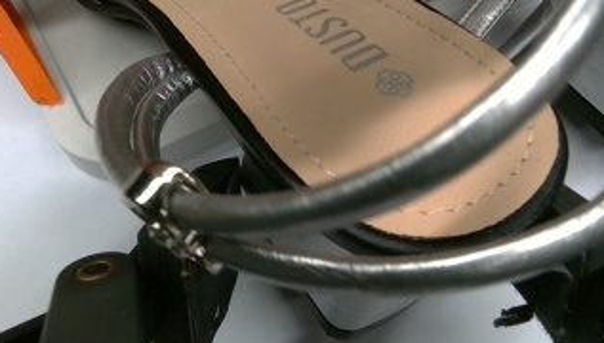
**Question:** Depth reading at point (33, 206)? Roughly is fine.
**Answer:** 5 inches

**Question:** What distance separates point (65, 121) from the camera? Roughly is fine.
**Answer:** 5 inches

**Question:** Which one is more distant from the lens: point (330, 20) or point (27, 193)?
**Answer:** point (27, 193)

**Question:** How far is point (35, 39) from where the picture was taken? Roughly is fine.
**Answer:** 6 inches

**Question:** depth from camera for point (2, 29)
Roughly is fine.
**Answer:** 5 inches

**Question:** How much is the distance from point (65, 121) to point (330, 20)? Roughly is fine.
**Answer:** 3 inches

**Question:** For the log: distance between point (33, 206) and point (35, 39)? Roughly is fine.
**Answer:** 2 inches

